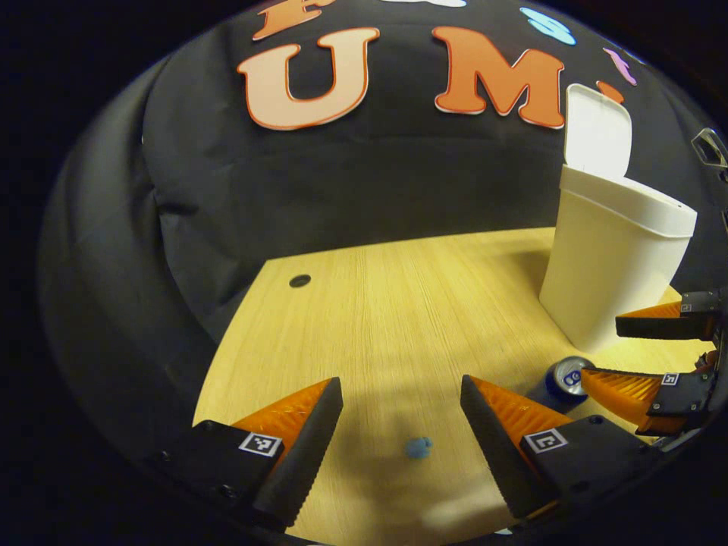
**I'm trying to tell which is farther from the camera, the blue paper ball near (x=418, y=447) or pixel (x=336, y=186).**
Pixel (x=336, y=186)

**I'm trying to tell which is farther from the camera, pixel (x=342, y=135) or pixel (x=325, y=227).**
Pixel (x=325, y=227)

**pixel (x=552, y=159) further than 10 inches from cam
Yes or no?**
Yes

